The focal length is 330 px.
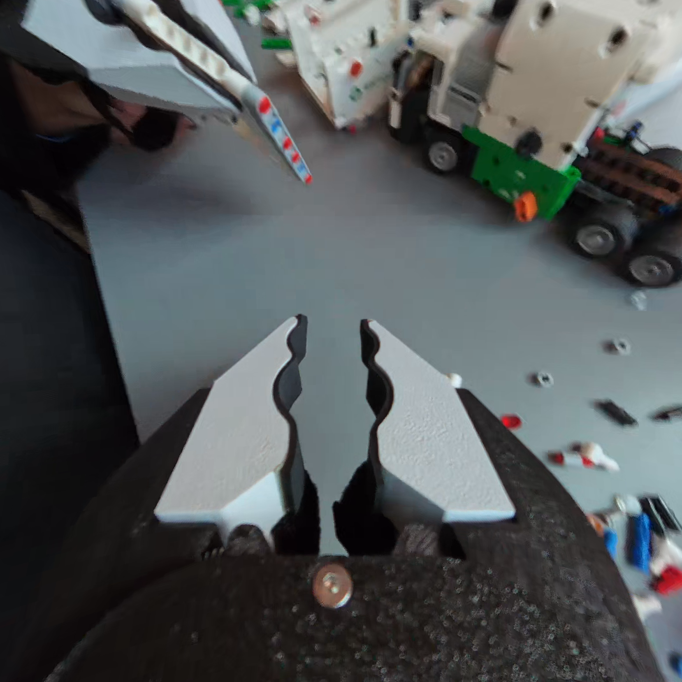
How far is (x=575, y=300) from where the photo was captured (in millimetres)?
199

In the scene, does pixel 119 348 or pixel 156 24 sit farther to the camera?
pixel 119 348

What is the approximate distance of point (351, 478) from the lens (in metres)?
0.171

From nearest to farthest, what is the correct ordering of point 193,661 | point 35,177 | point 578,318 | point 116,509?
point 193,661
point 116,509
point 578,318
point 35,177

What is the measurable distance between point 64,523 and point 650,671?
0.761 ft

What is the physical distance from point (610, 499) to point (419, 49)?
25.6 centimetres

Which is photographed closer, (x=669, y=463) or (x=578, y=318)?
(x=669, y=463)

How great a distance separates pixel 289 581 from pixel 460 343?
170 millimetres

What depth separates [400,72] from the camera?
20.0 cm

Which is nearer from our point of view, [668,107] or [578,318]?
[578,318]

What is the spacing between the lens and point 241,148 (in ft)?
0.902

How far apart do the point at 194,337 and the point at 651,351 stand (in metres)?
0.266

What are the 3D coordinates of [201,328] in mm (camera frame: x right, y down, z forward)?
(-91, -7, 214)

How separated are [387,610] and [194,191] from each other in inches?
11.40

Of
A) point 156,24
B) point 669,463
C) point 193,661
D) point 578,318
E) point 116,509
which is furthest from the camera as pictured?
point 578,318

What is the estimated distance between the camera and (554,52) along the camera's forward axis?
0.153m

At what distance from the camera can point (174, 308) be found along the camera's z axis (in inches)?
8.70

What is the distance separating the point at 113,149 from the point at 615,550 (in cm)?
44.0

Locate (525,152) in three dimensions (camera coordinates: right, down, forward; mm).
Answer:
(93, -94, 173)

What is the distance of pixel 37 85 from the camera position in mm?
235

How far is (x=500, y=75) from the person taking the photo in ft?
0.566

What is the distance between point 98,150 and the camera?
0.976 feet

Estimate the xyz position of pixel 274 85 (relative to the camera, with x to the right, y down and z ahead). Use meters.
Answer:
(-0.059, -0.222, 0.301)
